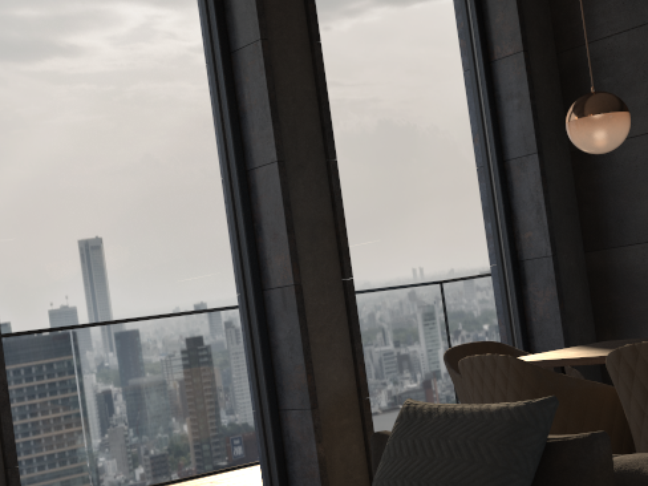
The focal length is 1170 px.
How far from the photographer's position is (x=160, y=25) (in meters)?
5.70

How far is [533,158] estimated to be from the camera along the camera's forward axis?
22.7 ft

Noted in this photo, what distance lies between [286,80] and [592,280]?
2.41 meters

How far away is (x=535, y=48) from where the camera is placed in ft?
23.2

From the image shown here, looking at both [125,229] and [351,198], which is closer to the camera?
[125,229]

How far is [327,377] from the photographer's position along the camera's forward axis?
572 cm

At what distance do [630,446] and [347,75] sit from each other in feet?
10.1

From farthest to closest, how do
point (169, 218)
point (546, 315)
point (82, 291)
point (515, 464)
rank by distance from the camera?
point (546, 315), point (169, 218), point (82, 291), point (515, 464)

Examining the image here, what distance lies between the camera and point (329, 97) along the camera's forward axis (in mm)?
6344

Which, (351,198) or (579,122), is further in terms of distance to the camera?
(351,198)

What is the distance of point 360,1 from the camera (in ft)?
21.6

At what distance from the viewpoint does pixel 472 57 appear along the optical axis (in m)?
7.10

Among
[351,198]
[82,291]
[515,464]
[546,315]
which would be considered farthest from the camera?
[546,315]

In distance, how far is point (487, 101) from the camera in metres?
7.09

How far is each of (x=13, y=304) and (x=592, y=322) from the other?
3.60 m

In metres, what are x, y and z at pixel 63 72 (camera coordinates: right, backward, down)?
(-1.19, -5.33, -0.78)

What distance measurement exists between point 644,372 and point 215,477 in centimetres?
260

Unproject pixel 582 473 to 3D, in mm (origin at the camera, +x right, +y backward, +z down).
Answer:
(591, -2712, 529)

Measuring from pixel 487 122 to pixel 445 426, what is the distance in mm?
4373

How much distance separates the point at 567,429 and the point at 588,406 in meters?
0.10

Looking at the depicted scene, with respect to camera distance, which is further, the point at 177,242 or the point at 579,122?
the point at 177,242

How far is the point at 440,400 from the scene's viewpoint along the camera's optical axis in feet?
21.5

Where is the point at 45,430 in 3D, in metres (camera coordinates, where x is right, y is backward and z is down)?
(-1.21, -5.02, 0.82)
